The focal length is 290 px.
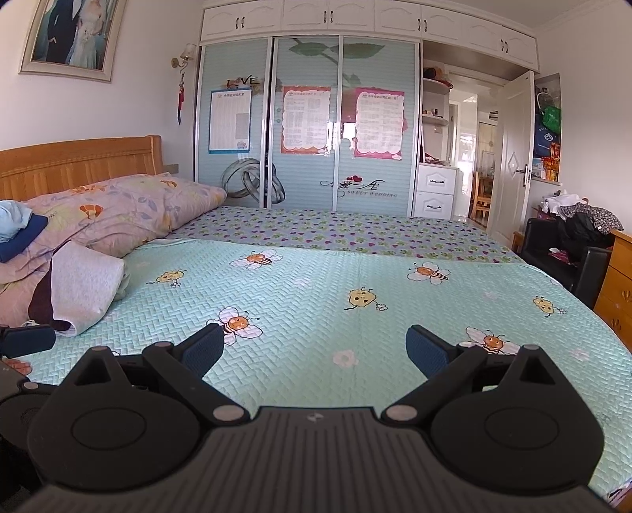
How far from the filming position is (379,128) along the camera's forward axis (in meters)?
2.49

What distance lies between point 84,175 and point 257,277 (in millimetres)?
1226

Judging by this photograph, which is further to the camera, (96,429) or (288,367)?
(288,367)

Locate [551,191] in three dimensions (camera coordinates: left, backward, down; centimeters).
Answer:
(-242.7, -231.1, -68.6)

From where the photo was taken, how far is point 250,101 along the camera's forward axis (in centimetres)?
242.8

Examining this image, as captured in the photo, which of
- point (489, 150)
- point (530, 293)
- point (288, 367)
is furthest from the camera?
point (489, 150)

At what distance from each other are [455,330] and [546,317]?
314mm

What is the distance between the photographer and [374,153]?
2568mm

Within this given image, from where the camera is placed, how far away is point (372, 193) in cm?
269.8

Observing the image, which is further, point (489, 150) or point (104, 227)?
point (489, 150)

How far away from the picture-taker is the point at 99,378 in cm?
6.6

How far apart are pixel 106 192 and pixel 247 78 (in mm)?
1953

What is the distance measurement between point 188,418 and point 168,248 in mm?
1125

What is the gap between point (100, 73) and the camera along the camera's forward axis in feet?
3.81

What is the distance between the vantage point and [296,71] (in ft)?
7.63

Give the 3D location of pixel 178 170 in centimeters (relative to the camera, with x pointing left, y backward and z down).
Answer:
(126.5, -234.9, -77.8)

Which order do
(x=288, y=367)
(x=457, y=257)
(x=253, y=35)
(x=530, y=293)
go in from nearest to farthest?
(x=288, y=367) → (x=530, y=293) → (x=457, y=257) → (x=253, y=35)

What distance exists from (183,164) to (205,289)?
2133 mm

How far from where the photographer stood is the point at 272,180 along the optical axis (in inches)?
105.11

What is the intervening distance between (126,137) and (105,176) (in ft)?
1.04

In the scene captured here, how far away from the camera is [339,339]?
551 mm

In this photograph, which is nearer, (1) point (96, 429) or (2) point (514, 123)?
(1) point (96, 429)

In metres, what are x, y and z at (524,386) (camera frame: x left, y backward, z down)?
(-0.053, -0.057, 0.034)
